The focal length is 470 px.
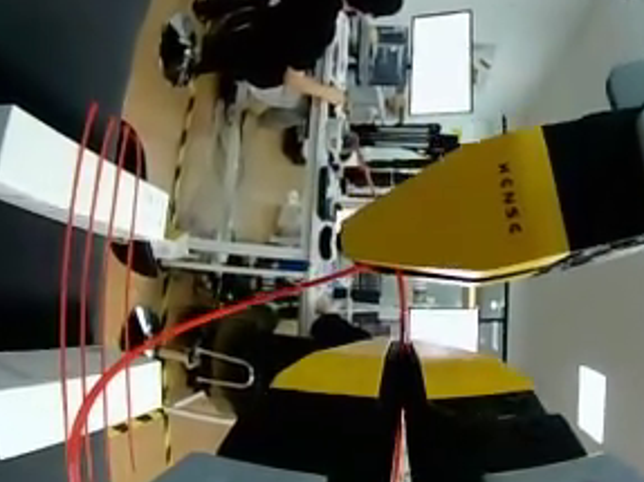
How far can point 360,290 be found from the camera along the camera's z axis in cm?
330.6

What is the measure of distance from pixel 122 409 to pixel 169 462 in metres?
2.05

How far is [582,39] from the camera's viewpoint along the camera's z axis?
3.47m

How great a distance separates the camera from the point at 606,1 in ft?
9.17

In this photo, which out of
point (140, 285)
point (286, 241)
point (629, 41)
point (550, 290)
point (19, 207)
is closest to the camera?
point (19, 207)

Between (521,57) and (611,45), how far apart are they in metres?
1.44

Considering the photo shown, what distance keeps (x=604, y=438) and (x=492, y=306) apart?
10.668ft

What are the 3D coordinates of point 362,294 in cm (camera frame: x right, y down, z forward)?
(27.2, 37.7, 328.7)

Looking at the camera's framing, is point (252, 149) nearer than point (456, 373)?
No

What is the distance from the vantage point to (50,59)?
17.99 inches

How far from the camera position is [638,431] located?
7.983 ft

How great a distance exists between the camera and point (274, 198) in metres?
3.90

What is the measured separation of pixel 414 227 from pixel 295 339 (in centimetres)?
177.6

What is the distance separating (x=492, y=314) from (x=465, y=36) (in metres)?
4.61

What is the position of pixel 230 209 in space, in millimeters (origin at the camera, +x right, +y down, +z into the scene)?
(-557, -175, 2832)

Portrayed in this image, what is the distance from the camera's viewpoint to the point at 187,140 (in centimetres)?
237.2

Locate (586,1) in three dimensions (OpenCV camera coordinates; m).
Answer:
(2.148, -1.905, 3.051)

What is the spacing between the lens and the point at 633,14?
240.2 cm

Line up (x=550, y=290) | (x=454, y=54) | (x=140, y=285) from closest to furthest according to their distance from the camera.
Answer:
(x=140, y=285) → (x=454, y=54) → (x=550, y=290)

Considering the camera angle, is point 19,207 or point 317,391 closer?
point 317,391

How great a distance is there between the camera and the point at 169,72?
6.810 feet

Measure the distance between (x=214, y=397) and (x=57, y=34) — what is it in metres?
1.54
